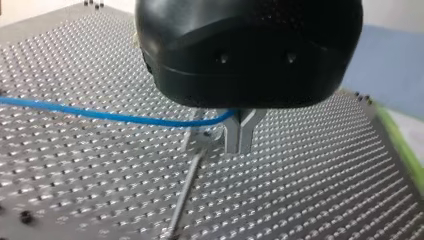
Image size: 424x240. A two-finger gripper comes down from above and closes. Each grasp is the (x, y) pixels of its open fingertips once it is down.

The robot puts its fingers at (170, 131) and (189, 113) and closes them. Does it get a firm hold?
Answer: No

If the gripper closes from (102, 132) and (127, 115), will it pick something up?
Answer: Yes

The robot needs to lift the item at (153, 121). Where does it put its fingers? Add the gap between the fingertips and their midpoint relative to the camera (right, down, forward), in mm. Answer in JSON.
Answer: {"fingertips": [[97, 132], [125, 113]], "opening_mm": 61, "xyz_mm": [-139, -5, 412]}

